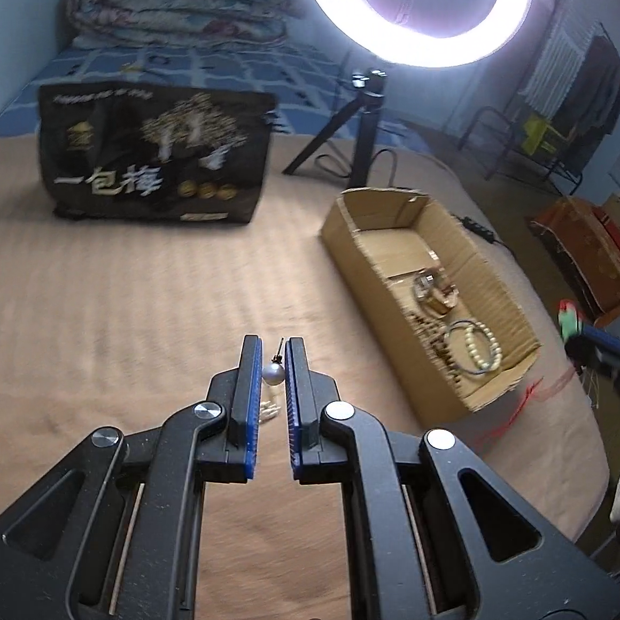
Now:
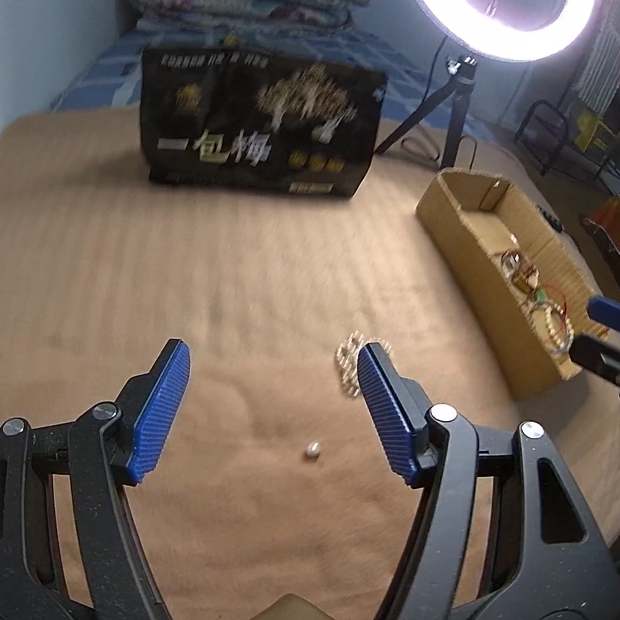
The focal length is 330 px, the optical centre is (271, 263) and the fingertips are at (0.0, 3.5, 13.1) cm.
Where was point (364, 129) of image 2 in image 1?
[255, 154]
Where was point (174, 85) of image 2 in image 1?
[66, 122]
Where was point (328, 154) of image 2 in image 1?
[219, 182]
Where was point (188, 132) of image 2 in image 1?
[82, 167]
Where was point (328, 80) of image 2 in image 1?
[214, 108]
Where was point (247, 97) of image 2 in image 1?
[134, 130]
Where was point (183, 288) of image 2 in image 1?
[75, 322]
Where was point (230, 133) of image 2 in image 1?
[121, 166]
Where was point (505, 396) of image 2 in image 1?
[411, 424]
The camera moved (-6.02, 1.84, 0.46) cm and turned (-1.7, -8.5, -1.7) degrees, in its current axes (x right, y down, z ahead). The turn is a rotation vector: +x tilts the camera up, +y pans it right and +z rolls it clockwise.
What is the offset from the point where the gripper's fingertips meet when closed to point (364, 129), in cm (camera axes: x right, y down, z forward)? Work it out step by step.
In image 1: (255, 154)
Lens distortion: too large to triangulate
Depth by eye: about 30.2 cm
Right of the camera: about 9.4 cm
Down from the camera: about -13.4 cm
Offset = (right, down, depth) - fingertips = (9.4, -13.4, 30.2) - (0.0, 3.5, 13.1) = (9.4, -16.9, 17.1) cm
Between the fingers? no
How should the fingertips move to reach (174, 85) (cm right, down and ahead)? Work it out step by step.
In image 1: (66, 122)
Lens distortion: too large to triangulate
Depth by eye: about 26.2 cm
Right of the camera: about -8.9 cm
Down from the camera: about -16.3 cm
Offset = (right, down, depth) - fingertips = (-8.9, -16.3, 26.2) - (0.0, 3.5, 13.1) = (-8.9, -19.8, 13.1) cm
Between the fingers? no
